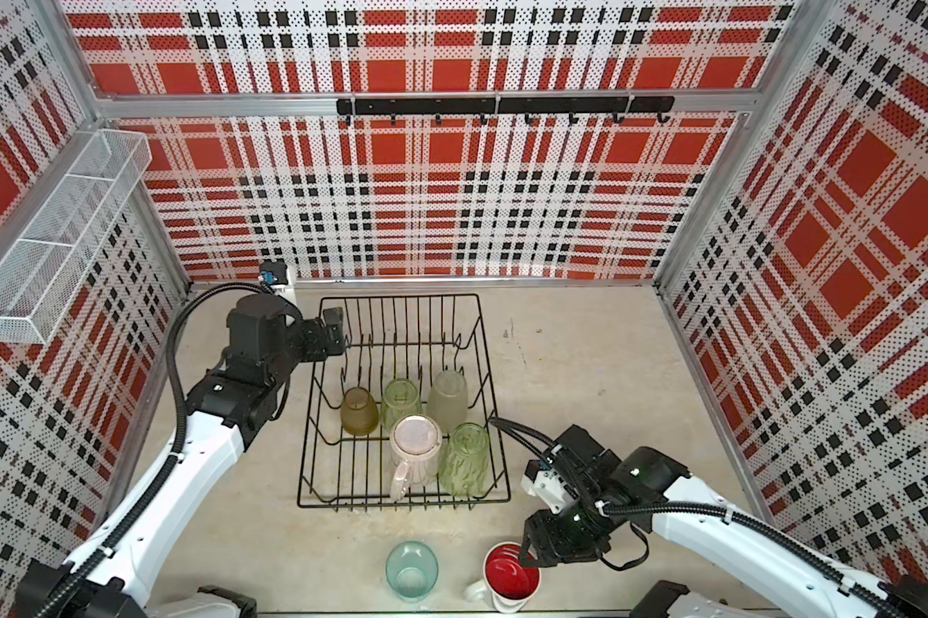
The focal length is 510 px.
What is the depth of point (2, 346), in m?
0.719
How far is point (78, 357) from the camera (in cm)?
88.6
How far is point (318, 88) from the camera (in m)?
0.913
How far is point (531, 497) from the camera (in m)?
0.762
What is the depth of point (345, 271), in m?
1.285
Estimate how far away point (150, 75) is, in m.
0.888
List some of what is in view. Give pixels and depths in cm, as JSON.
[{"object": "clear green glass tumbler", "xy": [466, 456], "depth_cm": 78.6}, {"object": "teal glass cup", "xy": [412, 568], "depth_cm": 81.6}]
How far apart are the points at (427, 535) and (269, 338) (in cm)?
47.4
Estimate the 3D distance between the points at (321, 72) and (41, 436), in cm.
75.4
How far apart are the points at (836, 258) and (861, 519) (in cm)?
38.9
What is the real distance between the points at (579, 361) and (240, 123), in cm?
83.8
